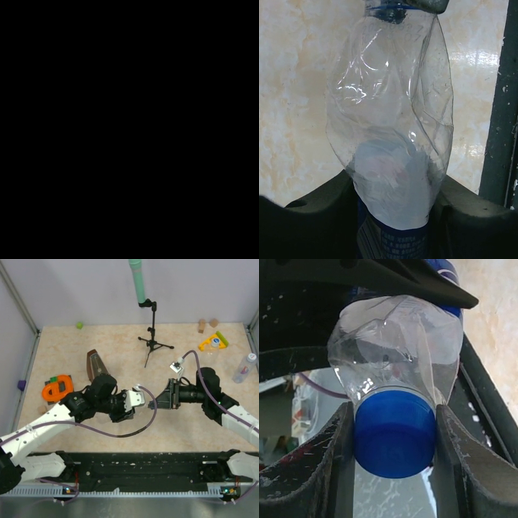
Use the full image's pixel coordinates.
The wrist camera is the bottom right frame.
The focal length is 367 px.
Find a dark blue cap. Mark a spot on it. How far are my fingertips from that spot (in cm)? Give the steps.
Where the fingertips would meet: at (398, 410), depth ~ 14.9 cm
Dark blue cap: at (394, 437), depth ~ 12.7 cm
Forward = object depth - fingertip depth = 12.7 - 14.9 = -2.2 cm
Right of the fingertips ~ -0.1 cm
Down from the fingertips ~ 0.7 cm
Straight-line distance = sqrt(forward**2 + right**2 + down**2) = sqrt((-2.2)**2 + (-0.1)**2 + 0.7**2) = 2.3 cm
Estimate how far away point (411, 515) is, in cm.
48.8
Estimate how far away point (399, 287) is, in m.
0.189
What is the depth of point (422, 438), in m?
0.130
